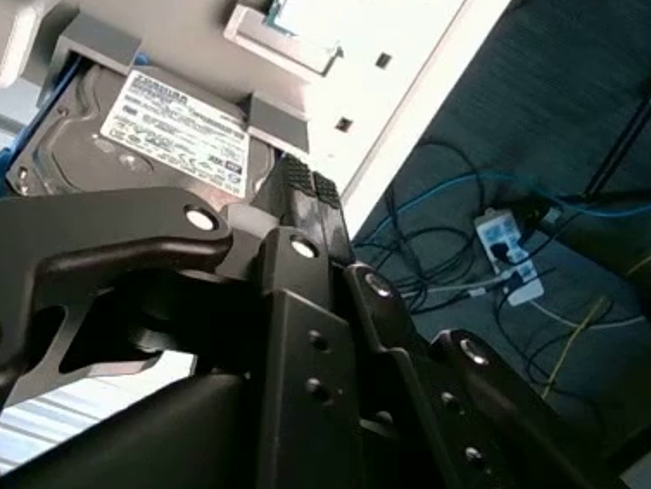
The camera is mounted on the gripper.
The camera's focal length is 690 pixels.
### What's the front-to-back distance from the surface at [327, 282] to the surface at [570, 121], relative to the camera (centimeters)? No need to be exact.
118 centimeters.

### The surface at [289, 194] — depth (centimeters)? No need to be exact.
15 centimeters.

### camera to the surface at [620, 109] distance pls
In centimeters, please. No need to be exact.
129 centimeters.

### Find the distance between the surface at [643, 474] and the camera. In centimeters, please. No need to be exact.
180 centimeters.

